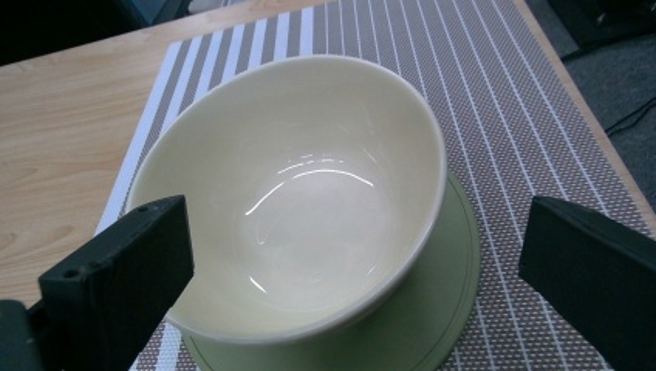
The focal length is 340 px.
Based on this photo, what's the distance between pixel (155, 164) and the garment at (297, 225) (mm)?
I don't see the garment anywhere in the frame.
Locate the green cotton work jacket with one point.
I don't see any green cotton work jacket in this image.
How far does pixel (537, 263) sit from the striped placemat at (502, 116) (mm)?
134 millimetres
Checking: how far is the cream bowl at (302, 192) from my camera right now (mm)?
181 millimetres
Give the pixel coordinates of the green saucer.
(441, 308)
